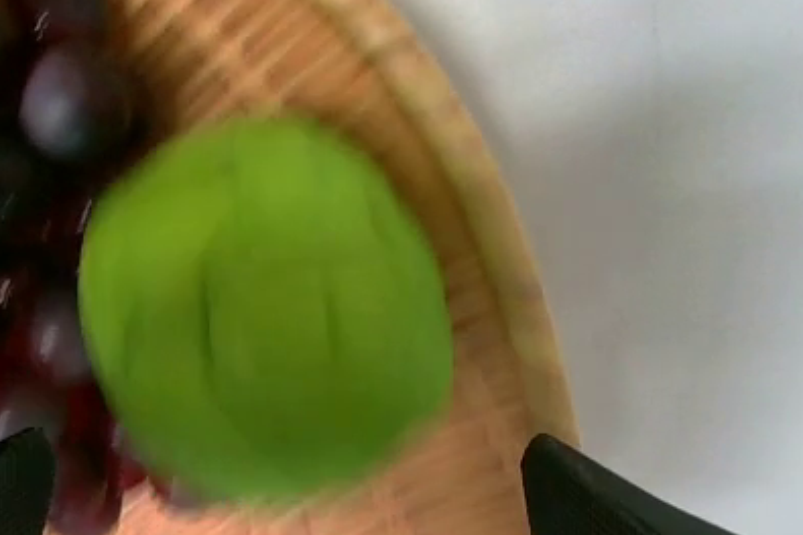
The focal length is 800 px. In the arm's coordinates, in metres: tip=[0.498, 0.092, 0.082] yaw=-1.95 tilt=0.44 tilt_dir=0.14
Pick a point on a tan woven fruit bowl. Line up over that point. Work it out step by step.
Tan woven fruit bowl: pixel (249, 15)
Where the gripper would land: (286, 446)
Gap right in the image ≈ -0.021 m
Gap up in the image ≈ 0.070 m
Image right, in the arm's axes = (cos(yaw), sin(yaw)) = (cos(-1.95), sin(-1.95)) = (-0.370, -0.929)
Image up, in the arm's axes = (-sin(yaw), cos(yaw)) = (0.929, -0.370)
Move = gap right × image right + gap up × image up = -0.021 × (-0.370, -0.929) + 0.070 × (0.929, -0.370) = (0.073, -0.006) m
Goal = tip + move = (0.498, 0.092) + (0.073, -0.006) = (0.571, 0.086) m
Length of the move = √(0.073² + (-0.006)²) = 0.073 m
Lined up to begin with (within 0.02 m)? 0.073 ≥ 0.02, so no
